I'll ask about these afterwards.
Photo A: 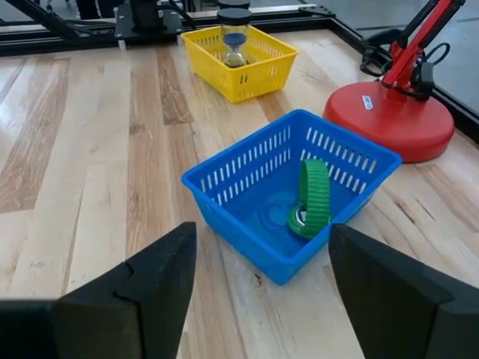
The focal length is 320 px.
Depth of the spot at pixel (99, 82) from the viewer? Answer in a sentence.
The camera sees the spot at pixel (99, 82) at a depth of 49.7 cm.

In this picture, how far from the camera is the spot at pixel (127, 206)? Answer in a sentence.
The depth of the spot at pixel (127, 206) is 30.8 cm.

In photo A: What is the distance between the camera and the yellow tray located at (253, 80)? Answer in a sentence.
The scene depth at the yellow tray located at (253, 80) is 43.0 cm.

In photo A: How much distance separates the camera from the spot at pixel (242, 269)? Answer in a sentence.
Measured from the camera, the spot at pixel (242, 269) is 25.8 cm away.

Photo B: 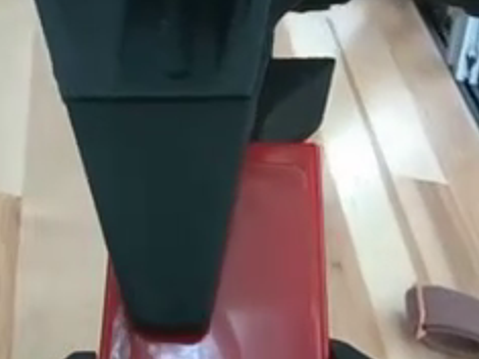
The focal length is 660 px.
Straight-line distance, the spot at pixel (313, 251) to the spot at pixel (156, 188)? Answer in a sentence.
From the spot at pixel (313, 251) to the spot at pixel (156, 188) it is 2.7 cm.

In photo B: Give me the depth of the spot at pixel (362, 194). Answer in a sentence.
The spot at pixel (362, 194) sits 39.9 cm from the camera.

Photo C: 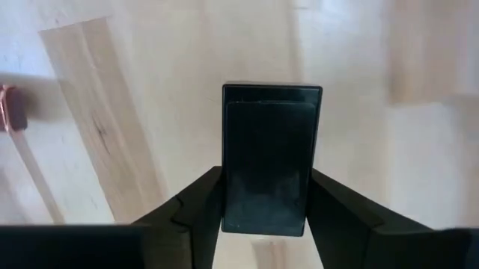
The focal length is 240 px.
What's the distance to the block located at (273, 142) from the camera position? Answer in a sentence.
The distance between the lens and the block located at (273, 142) is 8.8 cm.

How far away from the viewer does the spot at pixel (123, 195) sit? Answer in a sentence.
The camera is separated from the spot at pixel (123, 195) by 16.3 cm.

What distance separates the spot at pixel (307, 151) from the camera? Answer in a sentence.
From the viewpoint of this photo, the spot at pixel (307, 151) is 8.8 cm away.

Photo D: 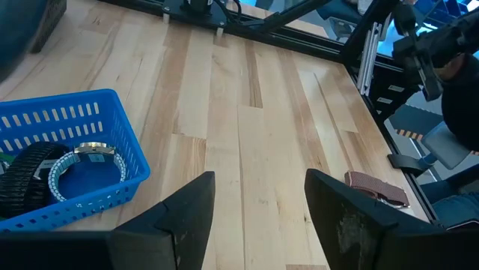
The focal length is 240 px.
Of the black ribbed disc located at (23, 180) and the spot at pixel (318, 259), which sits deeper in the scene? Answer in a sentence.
In this photo, of the black ribbed disc located at (23, 180) and the spot at pixel (318, 259), the more distant one is the spot at pixel (318, 259).

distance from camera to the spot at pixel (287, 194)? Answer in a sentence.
The z-distance from the camera to the spot at pixel (287, 194) is 29.7 cm.

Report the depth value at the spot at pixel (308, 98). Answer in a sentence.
The z-distance from the camera to the spot at pixel (308, 98) is 44.4 cm.

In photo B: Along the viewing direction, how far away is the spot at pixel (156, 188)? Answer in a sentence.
The spot at pixel (156, 188) appears at a camera distance of 9.7 cm.

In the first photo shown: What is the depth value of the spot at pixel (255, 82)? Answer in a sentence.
Measured from the camera, the spot at pixel (255, 82) is 43.5 cm away.

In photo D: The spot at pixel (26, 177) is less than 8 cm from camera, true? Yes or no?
no

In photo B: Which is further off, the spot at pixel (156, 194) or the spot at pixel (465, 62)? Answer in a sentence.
When the spot at pixel (156, 194) and the spot at pixel (465, 62) are compared by camera distance, the farther is the spot at pixel (465, 62).

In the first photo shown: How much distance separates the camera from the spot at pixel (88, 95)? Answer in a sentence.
The spot at pixel (88, 95) has a depth from the camera of 46.7 cm.

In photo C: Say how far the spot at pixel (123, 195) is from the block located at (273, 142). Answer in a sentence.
A straight line from the spot at pixel (123, 195) to the block located at (273, 142) would be 12.3 cm long.

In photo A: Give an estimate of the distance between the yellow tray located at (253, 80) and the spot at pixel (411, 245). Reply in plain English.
Straight-line distance, the yellow tray located at (253, 80) to the spot at pixel (411, 245): 27.4 cm.

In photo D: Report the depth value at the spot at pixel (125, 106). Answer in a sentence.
By my estimate, the spot at pixel (125, 106) is 31.1 cm from the camera.

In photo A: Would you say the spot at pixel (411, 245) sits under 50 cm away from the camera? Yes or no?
yes

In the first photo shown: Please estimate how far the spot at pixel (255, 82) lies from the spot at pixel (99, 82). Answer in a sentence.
The actual distance between the spot at pixel (255, 82) and the spot at pixel (99, 82) is close to 24.8 cm.

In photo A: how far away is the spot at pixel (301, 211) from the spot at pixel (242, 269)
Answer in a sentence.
The direct distance between the spot at pixel (242, 269) and the spot at pixel (301, 211) works out to 7.5 cm.

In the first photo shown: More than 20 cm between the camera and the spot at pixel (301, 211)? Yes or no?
yes

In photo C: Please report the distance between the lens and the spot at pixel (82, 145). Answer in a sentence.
The spot at pixel (82, 145) appears at a camera distance of 15.3 cm.

